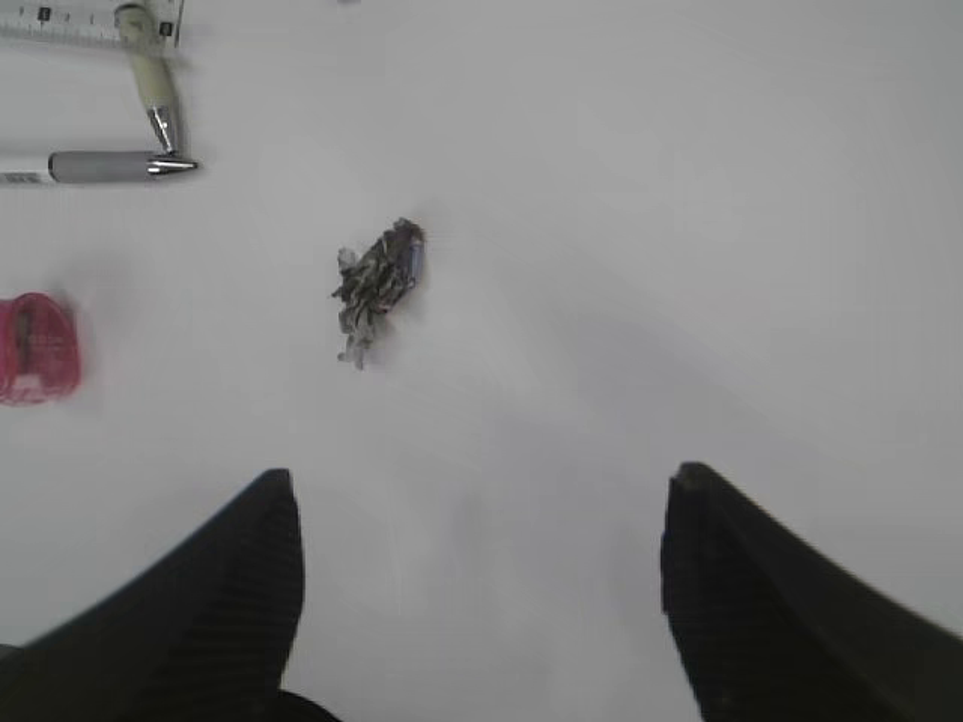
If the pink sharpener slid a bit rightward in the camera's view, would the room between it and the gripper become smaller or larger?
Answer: Smaller
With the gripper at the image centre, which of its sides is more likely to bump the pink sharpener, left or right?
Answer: Left
